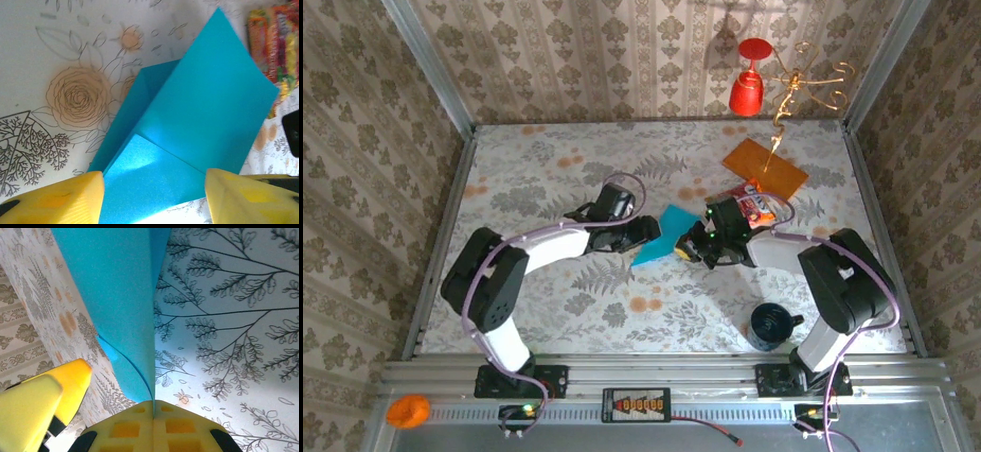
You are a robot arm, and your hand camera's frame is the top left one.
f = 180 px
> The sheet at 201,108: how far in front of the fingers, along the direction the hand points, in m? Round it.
0.05 m
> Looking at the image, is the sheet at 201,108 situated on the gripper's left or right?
right
